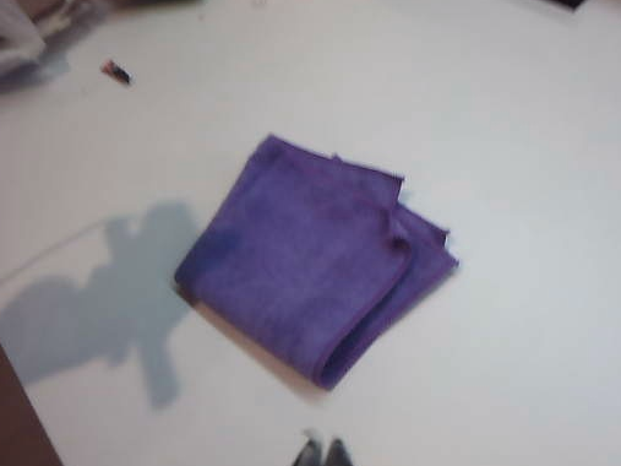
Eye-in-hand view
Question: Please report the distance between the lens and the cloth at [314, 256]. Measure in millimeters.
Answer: It's about 420 millimeters away.

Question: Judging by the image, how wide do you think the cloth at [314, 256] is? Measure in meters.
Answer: About 0.168 meters across.

